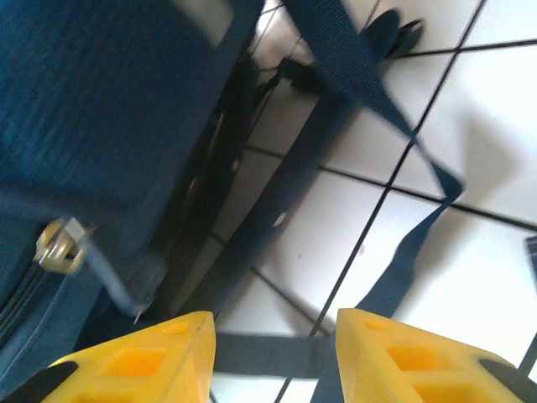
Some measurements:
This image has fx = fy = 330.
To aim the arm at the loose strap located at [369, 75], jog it 4.2 cm to the right and 5.8 cm up.
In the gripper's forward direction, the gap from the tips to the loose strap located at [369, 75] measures 8.7 cm.
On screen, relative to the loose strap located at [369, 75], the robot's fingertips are lower.
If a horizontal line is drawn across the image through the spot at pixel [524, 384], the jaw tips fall above it.
